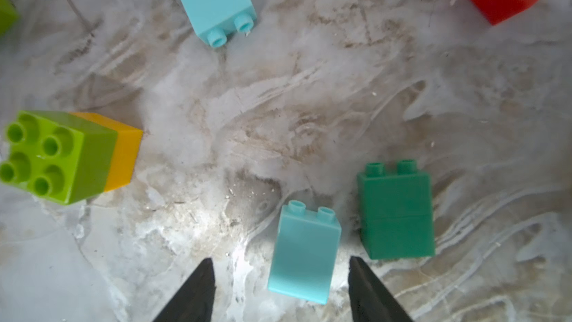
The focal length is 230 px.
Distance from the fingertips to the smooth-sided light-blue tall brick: 2.3 cm.
